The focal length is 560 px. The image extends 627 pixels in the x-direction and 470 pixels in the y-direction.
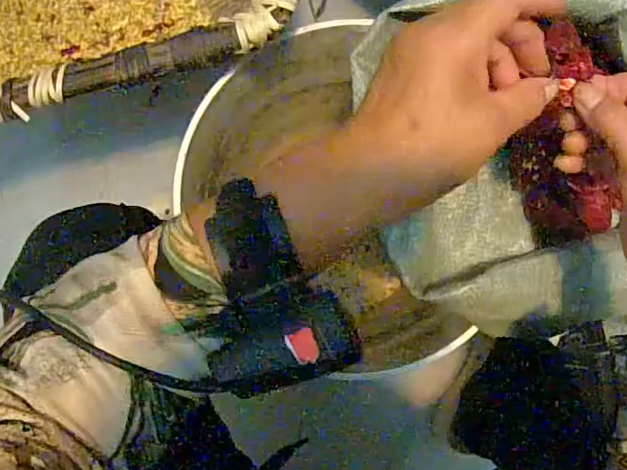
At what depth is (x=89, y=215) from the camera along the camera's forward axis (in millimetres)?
371

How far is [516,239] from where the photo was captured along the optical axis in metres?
0.43

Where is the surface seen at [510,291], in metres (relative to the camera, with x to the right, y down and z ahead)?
(0.142, 0.040, 0.381)

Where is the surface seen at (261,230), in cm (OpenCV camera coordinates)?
(-2.4, -0.2, 25.5)

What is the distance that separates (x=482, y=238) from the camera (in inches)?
16.90

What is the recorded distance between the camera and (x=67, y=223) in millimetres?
365

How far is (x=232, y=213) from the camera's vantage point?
25.8 centimetres

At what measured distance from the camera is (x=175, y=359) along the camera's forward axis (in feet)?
0.82

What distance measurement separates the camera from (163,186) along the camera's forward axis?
1.410ft

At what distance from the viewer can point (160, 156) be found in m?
0.43

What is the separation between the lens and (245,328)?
0.25m
